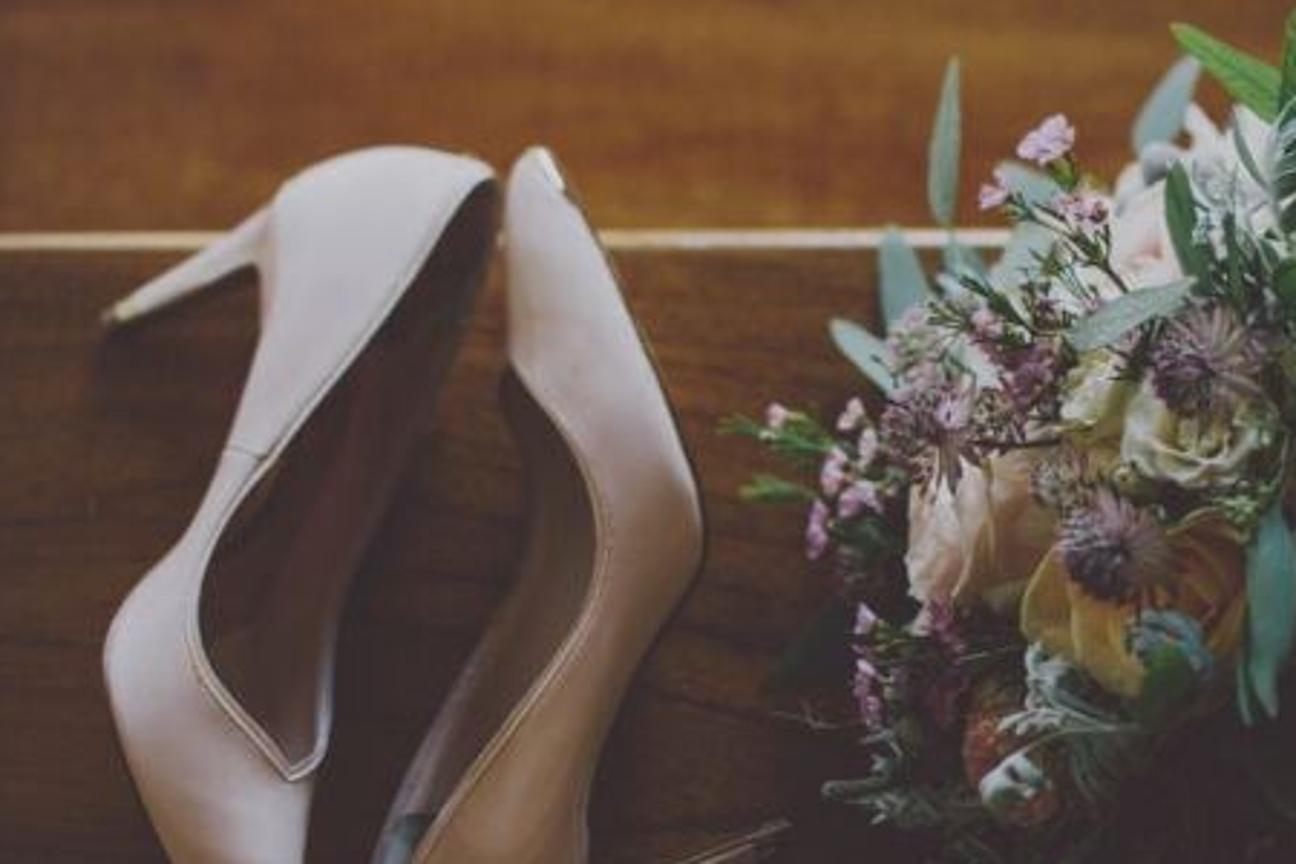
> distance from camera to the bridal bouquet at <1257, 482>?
Close to 52.3 cm.
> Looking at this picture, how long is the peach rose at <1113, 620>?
I make the peach rose at <1113, 620> about 5.7 cm.
